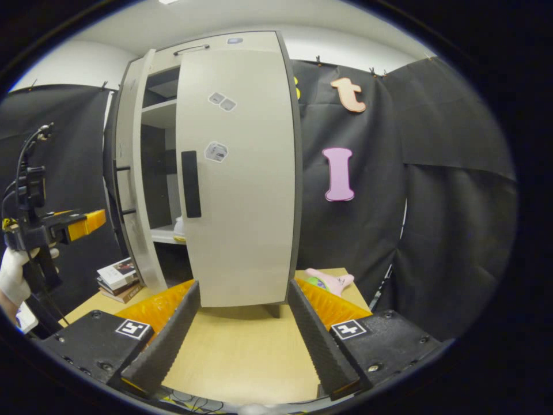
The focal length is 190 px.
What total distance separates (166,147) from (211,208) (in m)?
0.513

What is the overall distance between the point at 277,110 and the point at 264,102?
0.115 feet

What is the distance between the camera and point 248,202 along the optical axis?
386 millimetres

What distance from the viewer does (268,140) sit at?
1.197 ft

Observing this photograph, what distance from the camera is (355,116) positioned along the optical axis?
2.832ft

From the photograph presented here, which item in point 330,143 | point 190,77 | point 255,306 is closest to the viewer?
point 190,77

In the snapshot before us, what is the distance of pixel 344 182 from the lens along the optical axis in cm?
94.5

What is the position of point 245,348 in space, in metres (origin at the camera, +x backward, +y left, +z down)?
(-0.382, 0.062, 0.468)

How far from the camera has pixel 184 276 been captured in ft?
1.886

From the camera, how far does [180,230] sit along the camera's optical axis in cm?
43.7

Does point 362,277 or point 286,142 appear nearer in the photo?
point 286,142

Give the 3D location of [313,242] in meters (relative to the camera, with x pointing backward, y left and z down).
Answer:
(-1.016, -0.216, 0.221)

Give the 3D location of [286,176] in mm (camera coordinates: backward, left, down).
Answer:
(-398, -23, -76)

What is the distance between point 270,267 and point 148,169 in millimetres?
568

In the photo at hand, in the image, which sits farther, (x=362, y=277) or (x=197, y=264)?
(x=362, y=277)

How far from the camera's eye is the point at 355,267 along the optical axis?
104.9cm

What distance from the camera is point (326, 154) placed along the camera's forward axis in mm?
925

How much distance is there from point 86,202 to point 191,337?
1.076 meters

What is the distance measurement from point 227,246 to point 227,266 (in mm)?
63

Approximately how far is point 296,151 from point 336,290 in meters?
0.602

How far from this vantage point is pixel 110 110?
0.719 m

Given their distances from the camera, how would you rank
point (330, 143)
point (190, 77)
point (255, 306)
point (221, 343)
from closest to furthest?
point (190, 77), point (221, 343), point (255, 306), point (330, 143)
